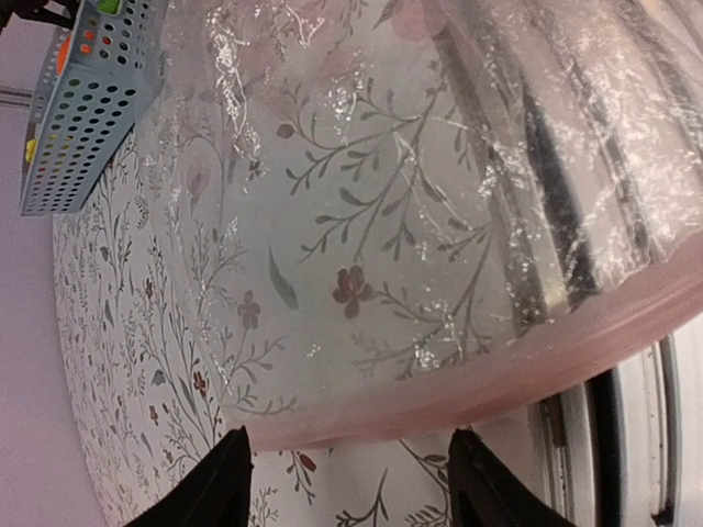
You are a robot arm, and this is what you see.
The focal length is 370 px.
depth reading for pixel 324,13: 15 centimeters
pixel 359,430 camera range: 14 centimeters
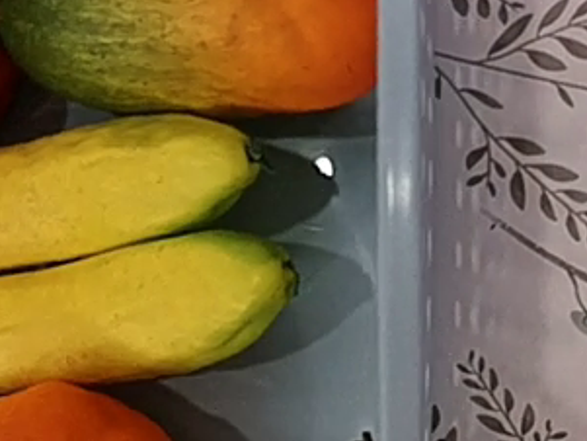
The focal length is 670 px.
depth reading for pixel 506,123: 16 centimeters
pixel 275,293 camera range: 14 centimeters
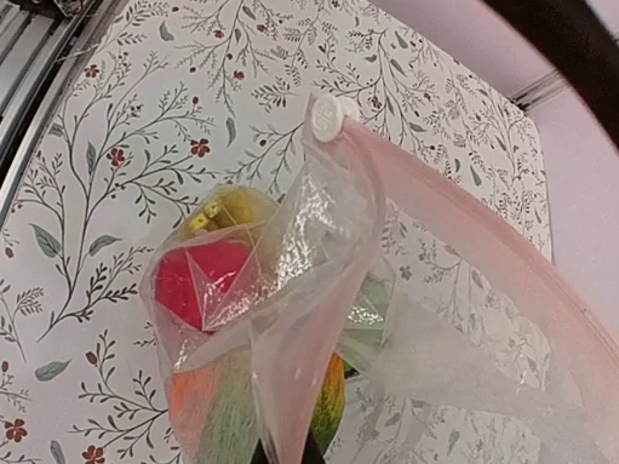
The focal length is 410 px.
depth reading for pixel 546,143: 68 centimeters
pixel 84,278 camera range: 28 centimeters
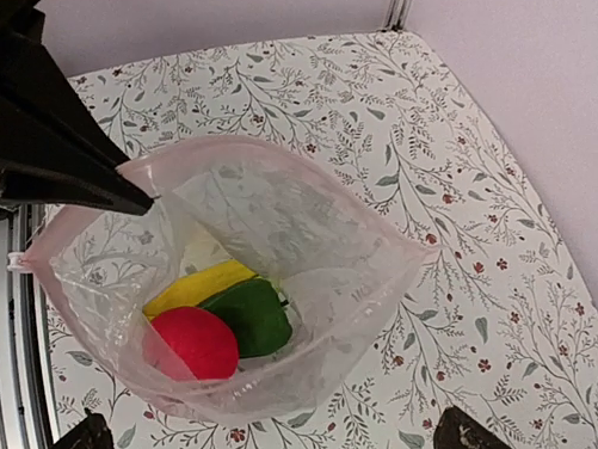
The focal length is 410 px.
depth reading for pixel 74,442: 7 centimeters
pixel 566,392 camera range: 41 centimeters
